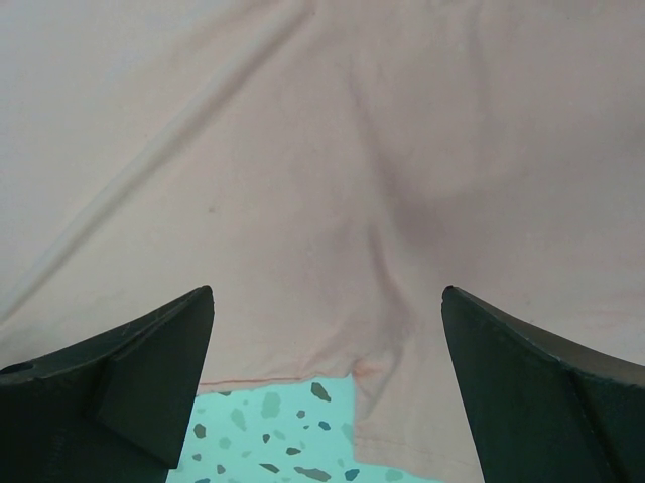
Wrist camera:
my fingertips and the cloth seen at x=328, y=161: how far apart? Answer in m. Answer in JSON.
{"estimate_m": 0.129}
